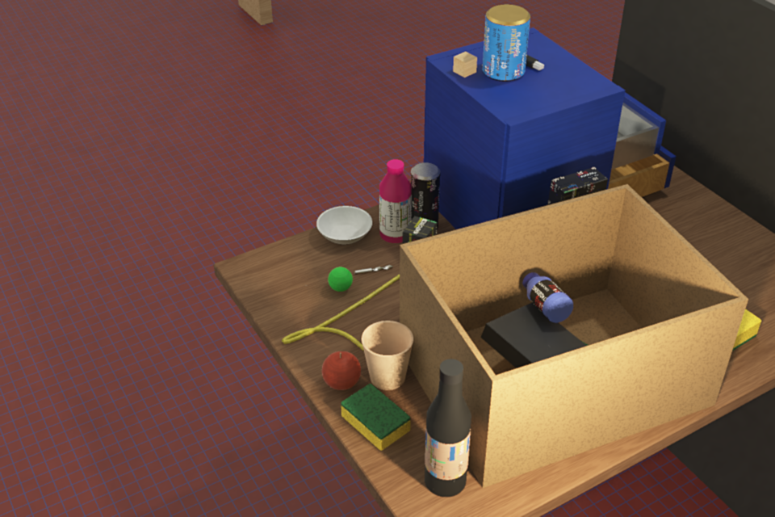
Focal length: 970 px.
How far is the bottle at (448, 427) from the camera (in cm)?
127.9
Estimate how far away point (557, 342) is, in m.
1.474
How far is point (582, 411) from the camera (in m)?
1.353
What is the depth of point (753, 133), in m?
1.777
